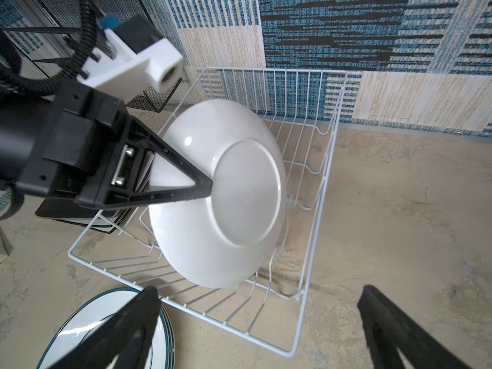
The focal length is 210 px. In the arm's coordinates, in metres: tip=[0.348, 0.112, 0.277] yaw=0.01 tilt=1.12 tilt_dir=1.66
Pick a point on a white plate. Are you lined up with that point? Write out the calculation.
White plate: at (217, 235)
Going straight down, the gripper lands at: (287, 333)
Offset right in the picture ≈ -0.052 m
Offset up in the picture ≈ 0.069 m
Picture right, in the arm's axes = (cos(yaw), sin(yaw)) = (cos(0.01), sin(0.01)) = (1.000, 0.010)
Picture up, in the arm's axes = (-sin(yaw), cos(yaw)) = (-0.010, 1.000)
Move = offset right × picture right + offset up × picture up = -0.052 × (1.000, 0.010) + 0.069 × (-0.010, 1.000) = (-0.053, 0.068) m
Target = tip + move = (0.348, 0.112) + (-0.053, 0.068) = (0.295, 0.180) m
Length of the move = √((-0.053)² + 0.068²) = 0.086 m
Lined up (within 0.02 m)? 0.086 ≥ 0.02, so no
